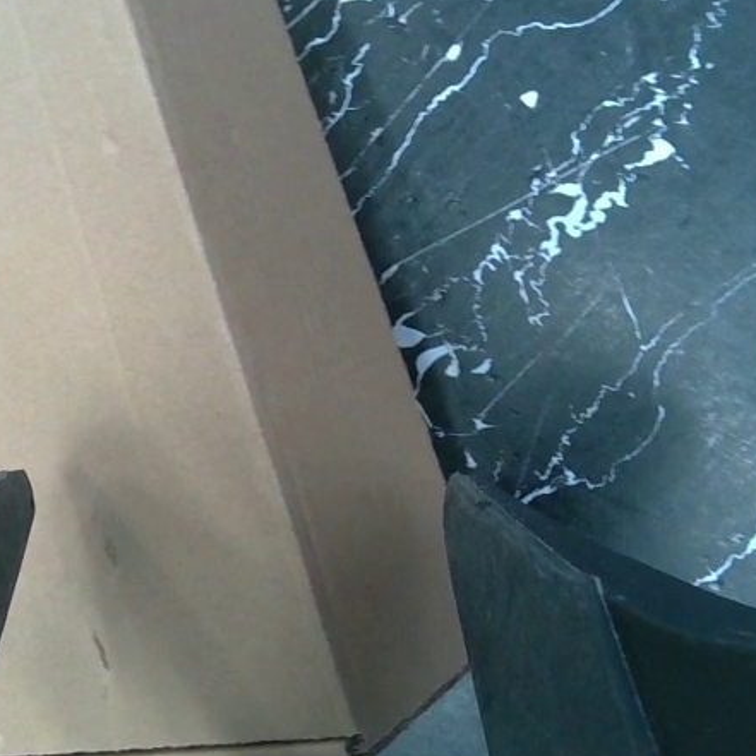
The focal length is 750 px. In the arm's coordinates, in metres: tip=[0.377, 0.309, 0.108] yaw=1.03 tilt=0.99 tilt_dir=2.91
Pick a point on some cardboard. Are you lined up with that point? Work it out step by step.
Cardboard: at (4, 170)
Going straight down, the gripper lands at: (231, 489)
Gap right in the image: about -0.057 m
Gap up in the image: about 0.073 m
Image right, in the arm's axes = (cos(yaw), sin(yaw)) = (cos(1.03), sin(1.03)) = (0.515, 0.857)
Image up, in the arm's axes = (-sin(yaw), cos(yaw)) = (-0.857, 0.515)
Move = gap right * image right + gap up * image up = -0.057 * (0.515, 0.857) + 0.073 * (-0.857, 0.515) = (-0.092, -0.011) m
Target = tip + move = (0.377, 0.309) + (-0.092, -0.011) = (0.285, 0.298) m
Distance to move = sqrt((-0.092)^2 + (-0.011)^2) = 0.093 m
Lined up (within 0.02 m)? 0.093 >= 0.02, so no
